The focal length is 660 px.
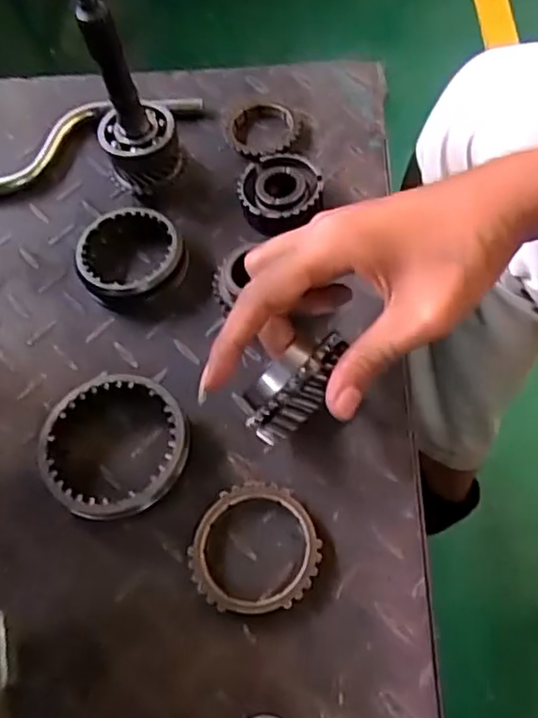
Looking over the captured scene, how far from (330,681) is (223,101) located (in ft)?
1.380

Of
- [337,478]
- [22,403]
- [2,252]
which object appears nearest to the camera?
[337,478]

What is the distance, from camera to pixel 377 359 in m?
0.308

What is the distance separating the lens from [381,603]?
0.326 metres

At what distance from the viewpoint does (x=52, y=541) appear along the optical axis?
14.41 inches

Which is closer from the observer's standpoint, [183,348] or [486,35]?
[183,348]

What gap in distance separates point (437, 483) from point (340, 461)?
0.423 meters

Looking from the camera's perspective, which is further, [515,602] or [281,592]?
[515,602]

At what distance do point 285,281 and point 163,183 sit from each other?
20.9cm

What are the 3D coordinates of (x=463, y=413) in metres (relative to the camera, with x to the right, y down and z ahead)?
(0.195, 0.055, 0.652)

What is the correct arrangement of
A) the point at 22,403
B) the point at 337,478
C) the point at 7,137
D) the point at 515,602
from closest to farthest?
the point at 337,478
the point at 22,403
the point at 7,137
the point at 515,602

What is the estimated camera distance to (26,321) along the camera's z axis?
0.443 m

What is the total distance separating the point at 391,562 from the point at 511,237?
172 mm

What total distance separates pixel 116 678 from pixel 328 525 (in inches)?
5.01

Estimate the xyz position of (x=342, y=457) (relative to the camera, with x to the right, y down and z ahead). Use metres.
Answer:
(0.041, 0.055, 0.365)

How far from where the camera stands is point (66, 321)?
1.443 feet

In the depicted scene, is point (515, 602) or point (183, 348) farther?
point (515, 602)

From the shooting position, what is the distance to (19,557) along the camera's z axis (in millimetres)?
364

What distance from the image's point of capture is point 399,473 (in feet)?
1.180

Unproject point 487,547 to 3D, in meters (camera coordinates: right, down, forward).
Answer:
(0.371, 0.319, 1.098)

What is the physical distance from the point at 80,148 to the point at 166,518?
0.302 m

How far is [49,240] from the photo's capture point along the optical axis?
472 millimetres

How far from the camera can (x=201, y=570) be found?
337 mm
